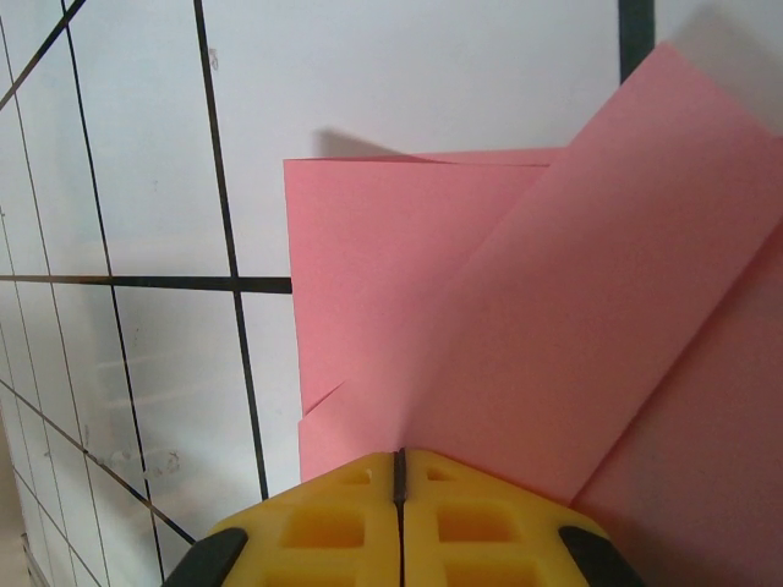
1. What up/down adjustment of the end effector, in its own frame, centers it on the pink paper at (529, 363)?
up 1.3 inches
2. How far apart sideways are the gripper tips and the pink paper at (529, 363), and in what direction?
right 0.7 inches
